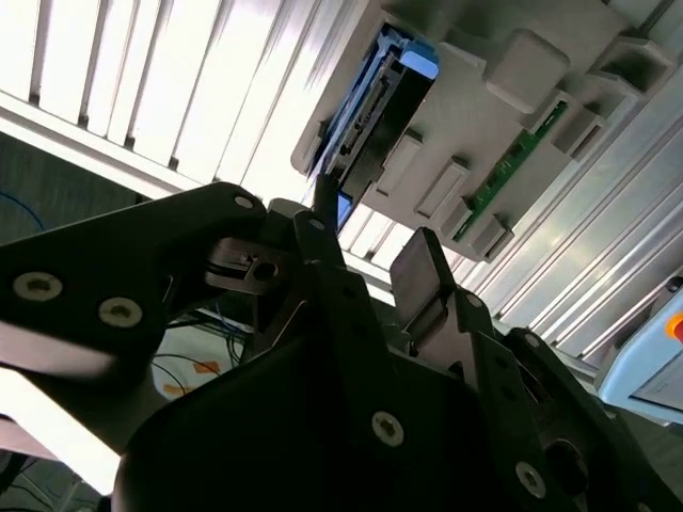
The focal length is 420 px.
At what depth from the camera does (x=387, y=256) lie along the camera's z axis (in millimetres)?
417

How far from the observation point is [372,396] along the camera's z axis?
0.070m

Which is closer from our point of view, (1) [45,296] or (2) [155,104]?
(1) [45,296]

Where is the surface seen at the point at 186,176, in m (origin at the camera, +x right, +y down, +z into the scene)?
(-0.139, -0.070, 0.379)

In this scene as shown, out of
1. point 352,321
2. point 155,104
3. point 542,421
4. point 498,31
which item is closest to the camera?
point 352,321

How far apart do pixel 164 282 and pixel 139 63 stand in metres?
0.315

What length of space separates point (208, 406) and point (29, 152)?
1530 millimetres

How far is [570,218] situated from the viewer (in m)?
0.387

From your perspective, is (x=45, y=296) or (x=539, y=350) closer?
(x=45, y=296)

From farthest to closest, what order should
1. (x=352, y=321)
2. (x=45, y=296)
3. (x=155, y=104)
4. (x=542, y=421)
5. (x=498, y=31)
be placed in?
(x=155, y=104), (x=498, y=31), (x=542, y=421), (x=352, y=321), (x=45, y=296)

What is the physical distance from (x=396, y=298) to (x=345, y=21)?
24.9 cm

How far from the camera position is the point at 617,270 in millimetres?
415

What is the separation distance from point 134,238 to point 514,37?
183mm

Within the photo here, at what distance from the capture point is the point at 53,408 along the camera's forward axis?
62 millimetres

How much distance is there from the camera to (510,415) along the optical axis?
81mm

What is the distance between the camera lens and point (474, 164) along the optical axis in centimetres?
35.6

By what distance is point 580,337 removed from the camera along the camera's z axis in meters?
0.463

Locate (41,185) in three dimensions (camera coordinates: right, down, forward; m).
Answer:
(-0.932, -0.214, 1.301)

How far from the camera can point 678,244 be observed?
0.399 meters

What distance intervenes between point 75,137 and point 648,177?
0.500 m

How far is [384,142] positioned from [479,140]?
0.177 m

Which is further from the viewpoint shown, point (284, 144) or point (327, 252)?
point (284, 144)

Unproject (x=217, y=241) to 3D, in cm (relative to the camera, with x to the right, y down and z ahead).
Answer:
(-2.9, -0.3, 10.0)
